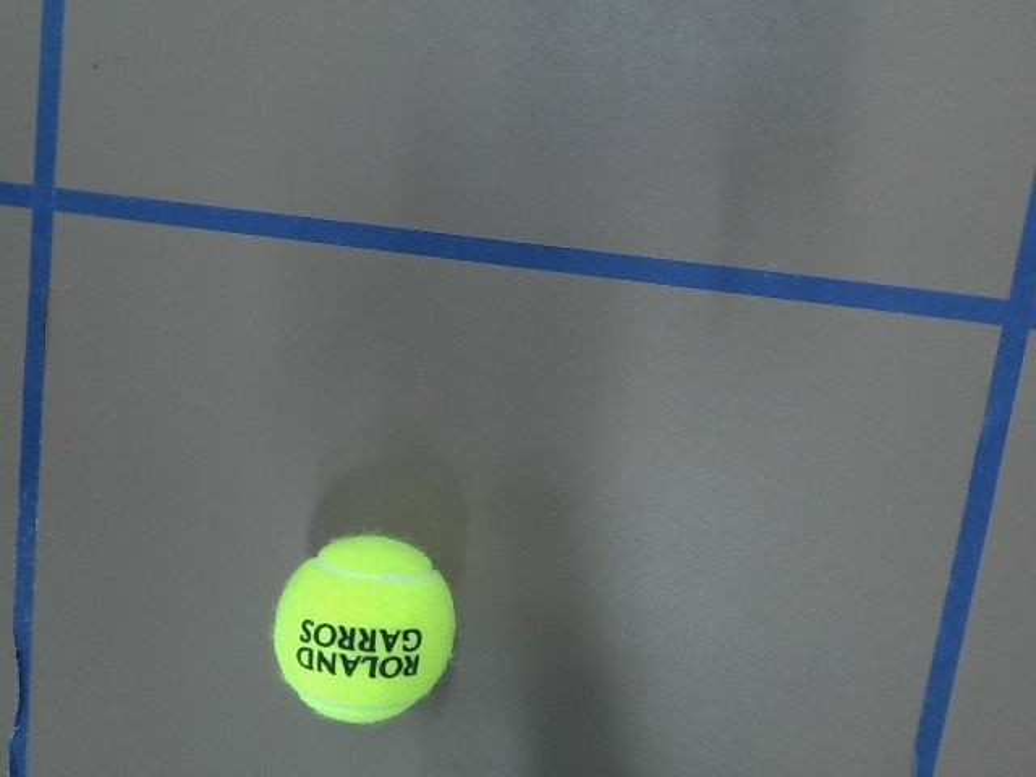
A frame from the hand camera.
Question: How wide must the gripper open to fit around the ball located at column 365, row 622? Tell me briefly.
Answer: Something like 0.065 m.

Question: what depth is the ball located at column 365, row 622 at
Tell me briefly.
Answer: 0.264 m, roughly.

